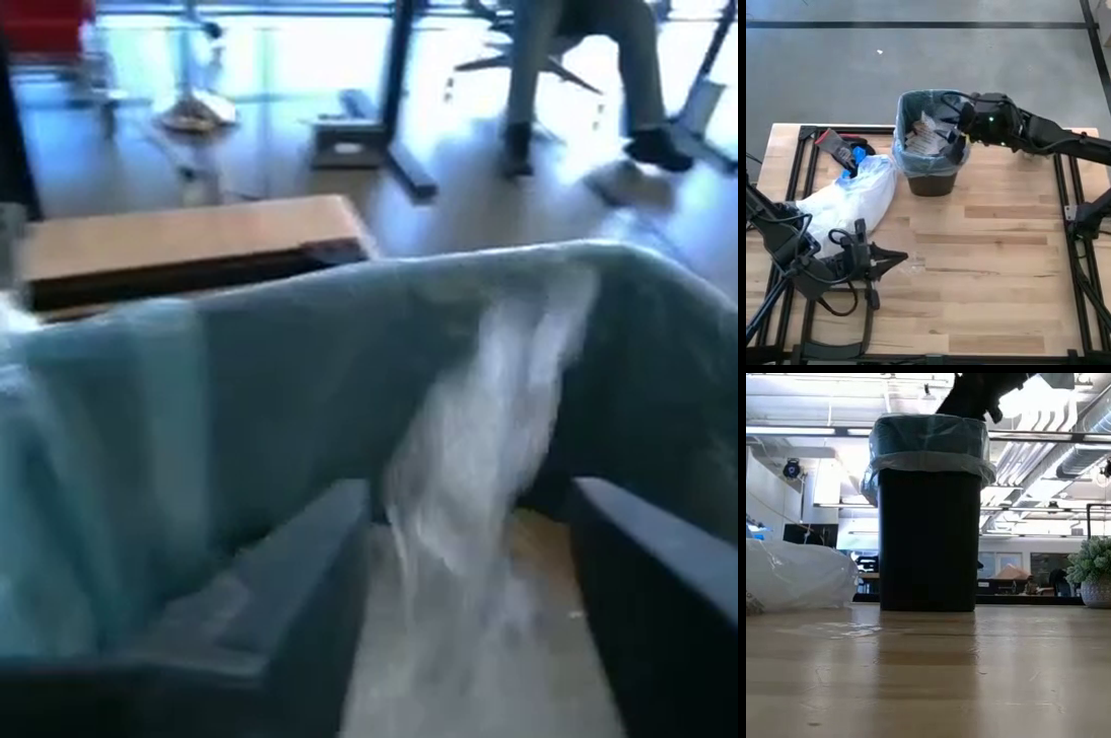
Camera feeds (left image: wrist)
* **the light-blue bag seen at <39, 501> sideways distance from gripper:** 9.9 cm to the left.
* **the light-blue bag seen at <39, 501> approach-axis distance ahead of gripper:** 5.2 cm.
